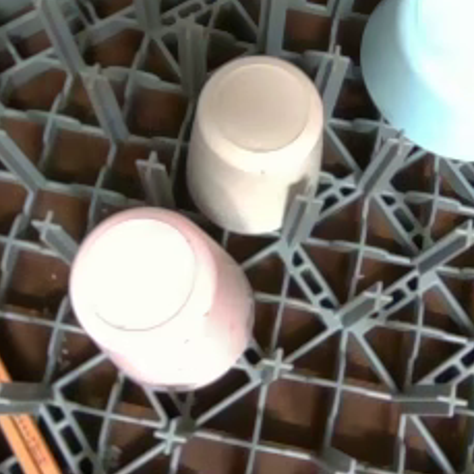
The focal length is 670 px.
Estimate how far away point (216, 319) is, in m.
0.266
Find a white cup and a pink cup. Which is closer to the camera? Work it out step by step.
White cup: pixel (257, 135), depth ≈ 29.8 cm
Pink cup: pixel (160, 286), depth ≈ 25.2 cm
Compare the depths: 25.2 < 29.8
Closer: pink cup
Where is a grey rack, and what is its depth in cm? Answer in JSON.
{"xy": [13, 44], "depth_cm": 41.3}
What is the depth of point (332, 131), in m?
0.400
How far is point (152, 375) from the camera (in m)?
0.272
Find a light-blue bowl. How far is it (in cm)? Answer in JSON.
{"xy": [472, 32], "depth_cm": 33.6}
